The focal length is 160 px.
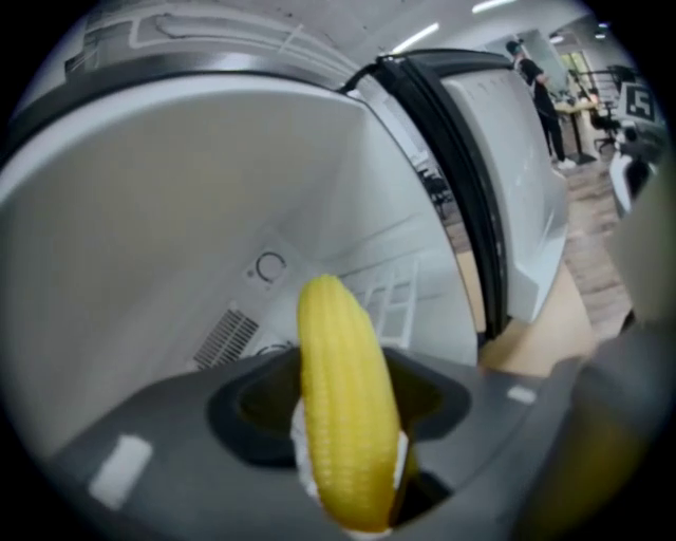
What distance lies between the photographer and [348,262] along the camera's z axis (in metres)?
0.23

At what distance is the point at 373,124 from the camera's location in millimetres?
104

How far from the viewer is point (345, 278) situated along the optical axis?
256 mm

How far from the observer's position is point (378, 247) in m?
0.19

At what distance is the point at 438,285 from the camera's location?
7.67 inches

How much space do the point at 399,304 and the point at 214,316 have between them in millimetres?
207

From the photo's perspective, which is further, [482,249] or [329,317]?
[482,249]

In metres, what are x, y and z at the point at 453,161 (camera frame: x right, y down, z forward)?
(0.103, -0.099, 0.108)

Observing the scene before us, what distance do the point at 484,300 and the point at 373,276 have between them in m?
0.19

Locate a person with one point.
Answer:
(539, 95)

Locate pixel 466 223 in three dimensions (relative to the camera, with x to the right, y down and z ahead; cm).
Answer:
(14.2, -5.3, 14.6)

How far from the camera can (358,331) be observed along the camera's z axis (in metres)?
0.09

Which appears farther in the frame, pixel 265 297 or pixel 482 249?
pixel 265 297

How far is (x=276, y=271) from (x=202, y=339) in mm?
132

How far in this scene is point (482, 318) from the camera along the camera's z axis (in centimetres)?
25.3

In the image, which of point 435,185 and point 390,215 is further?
point 435,185

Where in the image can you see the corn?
(344, 412)

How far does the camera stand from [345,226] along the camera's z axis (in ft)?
0.62

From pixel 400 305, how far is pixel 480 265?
0.13 meters
